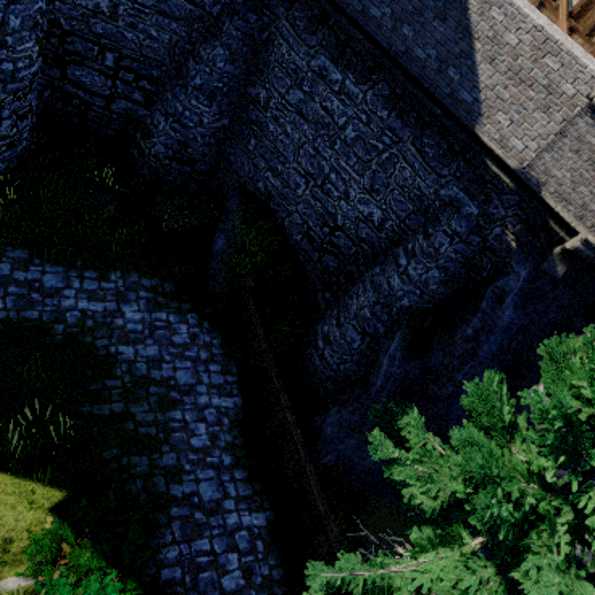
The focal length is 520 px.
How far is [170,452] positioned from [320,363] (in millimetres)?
4600

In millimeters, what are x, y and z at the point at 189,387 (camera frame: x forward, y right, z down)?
(13288, -2400, 1976)

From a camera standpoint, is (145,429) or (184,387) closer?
(145,429)

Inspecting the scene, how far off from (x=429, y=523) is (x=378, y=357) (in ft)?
13.0

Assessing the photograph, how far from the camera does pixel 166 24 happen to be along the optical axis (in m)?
14.1

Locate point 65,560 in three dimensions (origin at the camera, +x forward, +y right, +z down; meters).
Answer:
(9.27, -3.35, 3.80)

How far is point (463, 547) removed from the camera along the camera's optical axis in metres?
8.70

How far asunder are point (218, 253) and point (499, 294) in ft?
26.7

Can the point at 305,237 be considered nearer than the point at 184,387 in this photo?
No

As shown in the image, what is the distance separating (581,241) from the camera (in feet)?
32.2

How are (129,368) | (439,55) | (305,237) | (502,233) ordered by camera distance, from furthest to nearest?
(305,237)
(129,368)
(502,233)
(439,55)

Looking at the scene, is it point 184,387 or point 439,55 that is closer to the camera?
point 439,55

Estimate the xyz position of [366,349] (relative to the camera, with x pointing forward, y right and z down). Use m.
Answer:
(13.91, 1.91, 1.27)

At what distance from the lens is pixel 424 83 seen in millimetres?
10737

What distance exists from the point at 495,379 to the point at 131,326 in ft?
29.5

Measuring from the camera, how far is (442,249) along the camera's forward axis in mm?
12225

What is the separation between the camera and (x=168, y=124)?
50.5ft

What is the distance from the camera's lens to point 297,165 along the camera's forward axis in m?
14.8

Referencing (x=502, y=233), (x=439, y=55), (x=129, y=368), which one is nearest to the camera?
(x=439, y=55)

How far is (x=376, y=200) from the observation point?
1353 centimetres

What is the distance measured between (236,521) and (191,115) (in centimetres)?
1051

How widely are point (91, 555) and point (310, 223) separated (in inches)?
366

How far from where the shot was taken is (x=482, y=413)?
814cm
